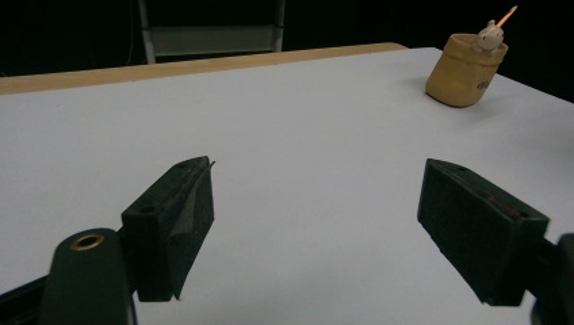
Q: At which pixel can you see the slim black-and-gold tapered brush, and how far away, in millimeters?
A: No slim black-and-gold tapered brush in view, so I can't say.
Q: Now determine: point x=329, y=295 or point x=278, y=209, which is farther from the camera?
A: point x=278, y=209
